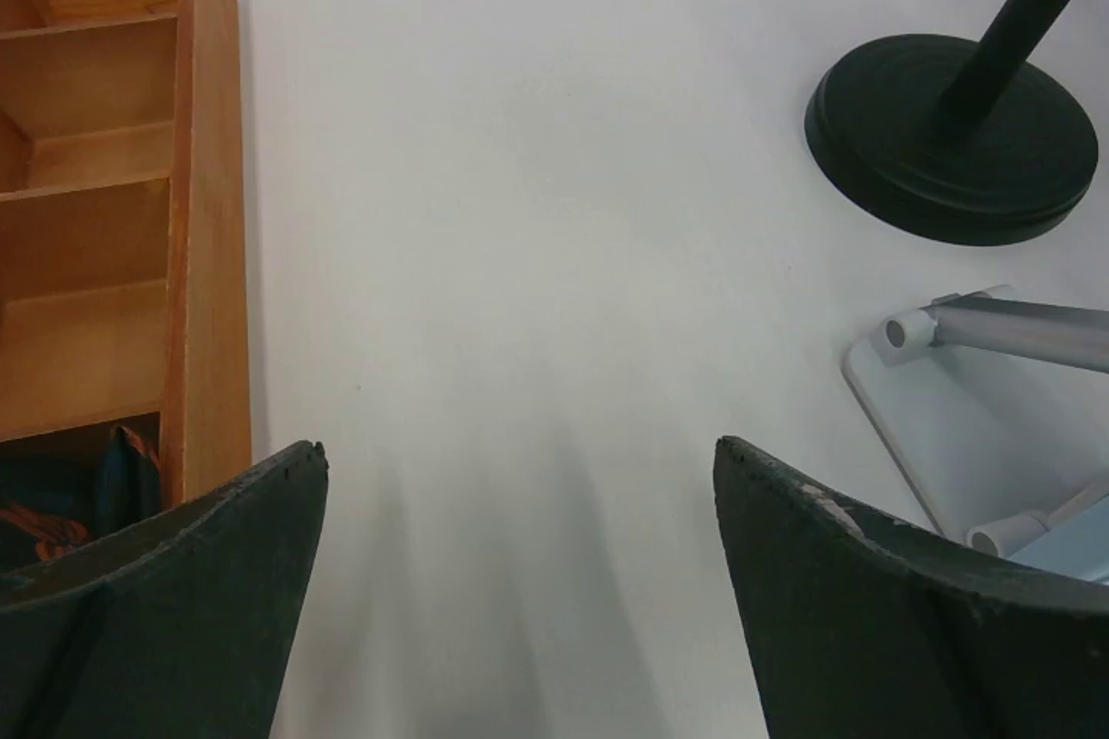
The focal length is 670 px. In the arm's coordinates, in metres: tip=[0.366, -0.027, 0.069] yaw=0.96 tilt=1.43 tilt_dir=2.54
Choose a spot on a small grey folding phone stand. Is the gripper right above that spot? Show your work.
Small grey folding phone stand: pixel (1005, 453)
Going straight down, the gripper lands at: (526, 536)
Gap right in the image ≈ 0.153 m
Gap up in the image ≈ 0.025 m
Image right, in the arm's axes = (cos(yaw), sin(yaw)) = (cos(0.96), sin(0.96)) = (0.574, 0.819)
Image up, in the arm's axes = (-sin(yaw), cos(yaw)) = (-0.819, 0.574)
Move = gap right * image right + gap up * image up = 0.153 * (0.574, 0.819) + 0.025 * (-0.819, 0.574) = (0.067, 0.140) m
Goal = tip + move = (0.366, -0.027) + (0.067, 0.140) = (0.433, 0.113) m
Distance to move = sqrt(0.067^2 + 0.140^2) = 0.155 m
Lined up (within 0.02 m)? 0.155 >= 0.02, so no
